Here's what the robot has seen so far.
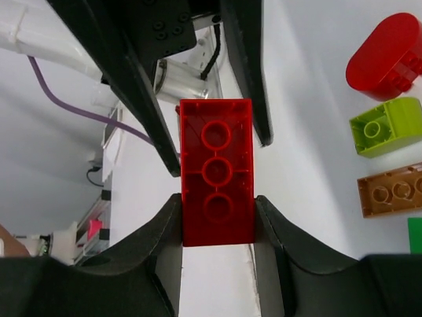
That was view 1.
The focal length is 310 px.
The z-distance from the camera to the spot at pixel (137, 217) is 66.3 centimeters.
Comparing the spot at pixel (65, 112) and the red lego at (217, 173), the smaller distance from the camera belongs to the red lego at (217, 173).
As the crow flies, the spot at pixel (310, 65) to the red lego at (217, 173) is 24.2 centimeters.
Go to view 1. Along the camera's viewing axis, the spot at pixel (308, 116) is 31.6 centimeters out.
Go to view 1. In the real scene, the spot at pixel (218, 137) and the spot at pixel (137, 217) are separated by 56.6 centimeters, point to point.
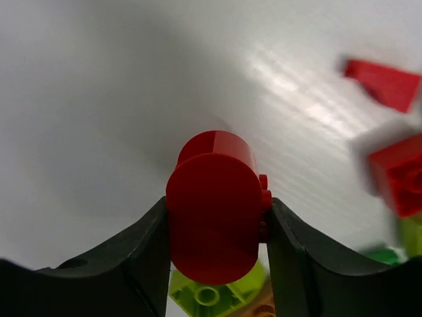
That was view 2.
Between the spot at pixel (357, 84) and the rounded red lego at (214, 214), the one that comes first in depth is the rounded red lego at (214, 214).
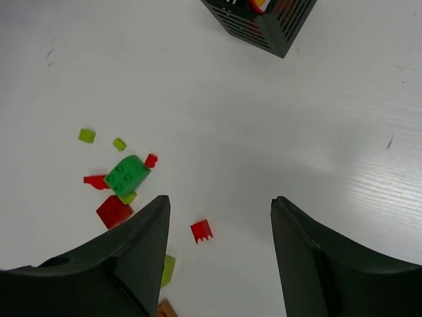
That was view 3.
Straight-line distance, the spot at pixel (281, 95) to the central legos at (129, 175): 20.1 centimeters.
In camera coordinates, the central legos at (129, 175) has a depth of 37.9 centimeters.
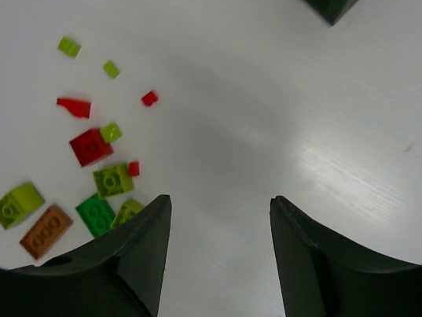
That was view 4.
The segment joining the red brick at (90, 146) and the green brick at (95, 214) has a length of 7.9 centimeters.
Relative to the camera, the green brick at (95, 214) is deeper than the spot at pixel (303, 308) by 26.7 centimeters.
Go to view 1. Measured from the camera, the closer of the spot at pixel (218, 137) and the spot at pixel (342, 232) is the spot at pixel (218, 137).
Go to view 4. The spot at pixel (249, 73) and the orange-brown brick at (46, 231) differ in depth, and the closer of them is the spot at pixel (249, 73).
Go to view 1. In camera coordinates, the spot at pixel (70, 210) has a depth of 165.4 centimeters.
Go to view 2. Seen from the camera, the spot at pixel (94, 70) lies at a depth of 15.3 centimeters.
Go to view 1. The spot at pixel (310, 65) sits 32.7 centimeters from the camera.
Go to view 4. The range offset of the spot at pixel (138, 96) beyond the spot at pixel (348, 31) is 4.8 centimeters.
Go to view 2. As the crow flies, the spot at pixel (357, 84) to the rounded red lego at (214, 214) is 9.8 centimeters.
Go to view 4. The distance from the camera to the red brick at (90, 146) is 33.6 centimeters.
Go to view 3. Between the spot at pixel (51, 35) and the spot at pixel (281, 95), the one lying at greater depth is the spot at pixel (51, 35).
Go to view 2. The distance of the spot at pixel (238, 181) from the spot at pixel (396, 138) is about 10.1 centimeters.
